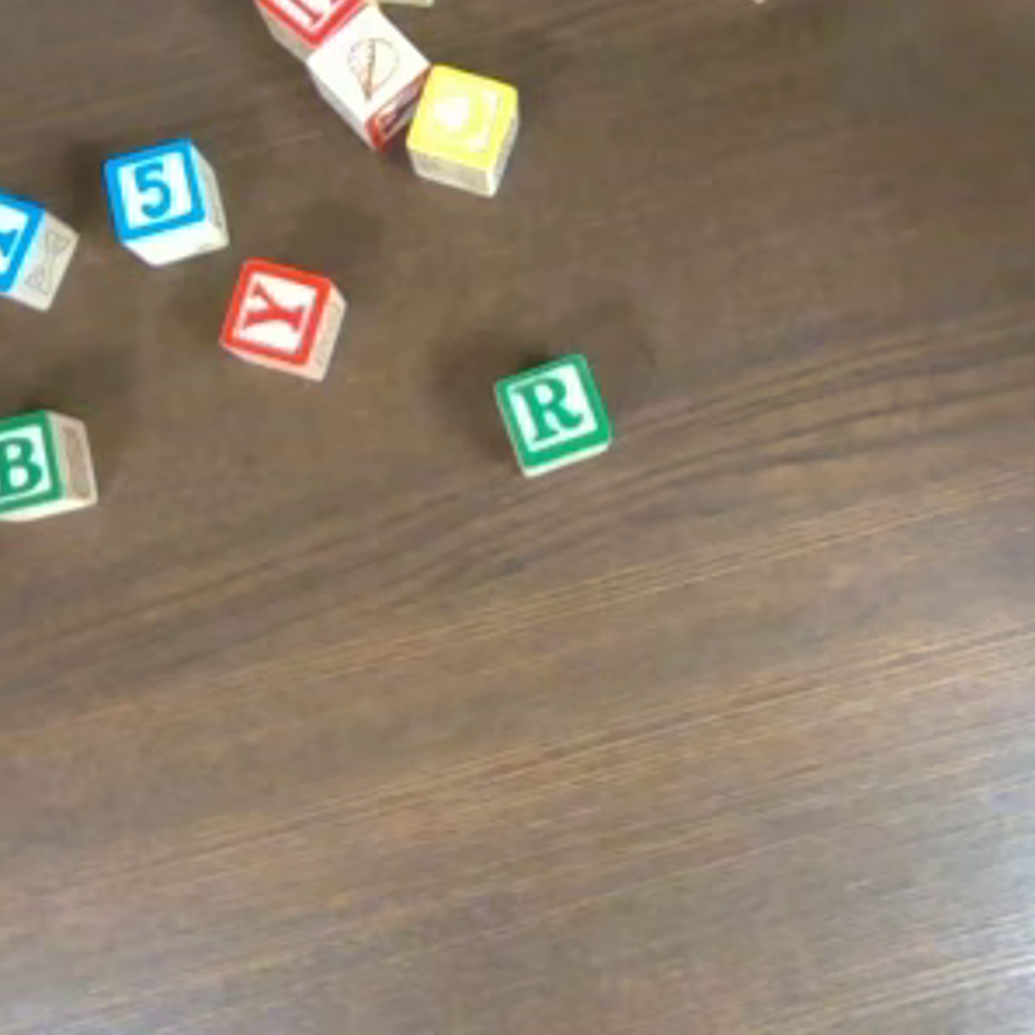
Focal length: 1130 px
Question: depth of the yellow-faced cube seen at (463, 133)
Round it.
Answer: Roughly 37 centimetres from the viewpoint.

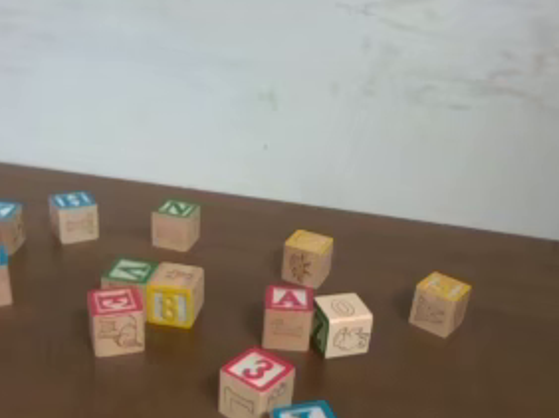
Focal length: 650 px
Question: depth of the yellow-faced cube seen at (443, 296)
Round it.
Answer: Roughly 44 centimetres from the viewpoint.

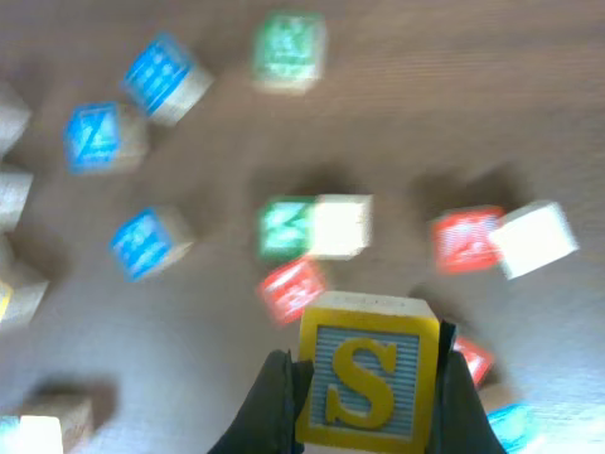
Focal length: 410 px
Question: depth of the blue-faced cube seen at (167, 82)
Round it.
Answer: Roughly 25 centimetres from the viewpoint.

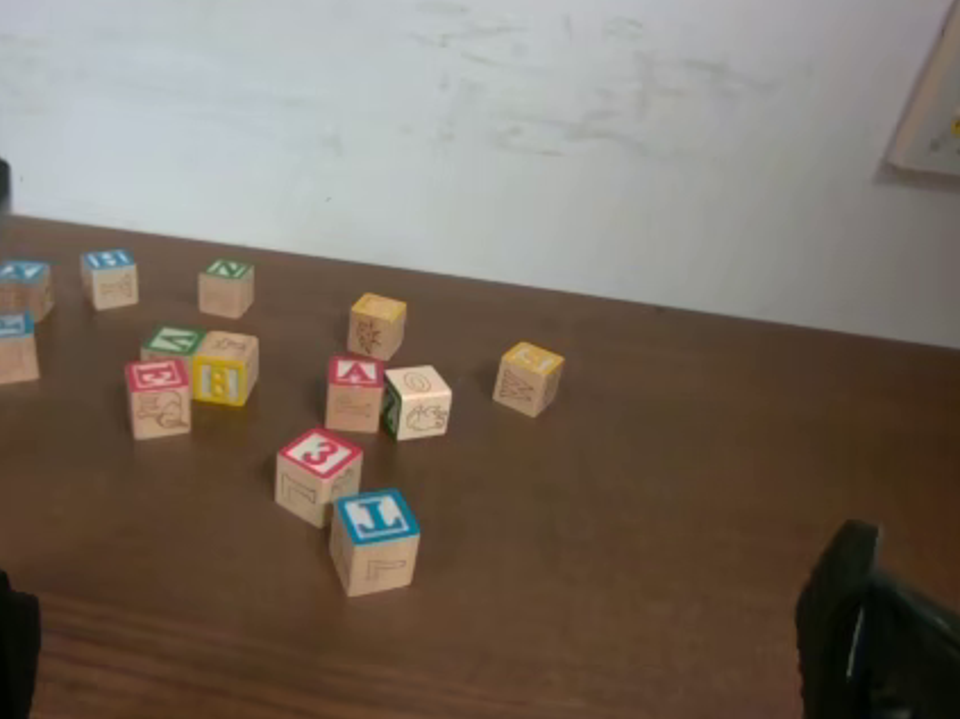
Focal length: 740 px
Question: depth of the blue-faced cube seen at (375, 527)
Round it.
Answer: Roughly 31 centimetres from the viewpoint.

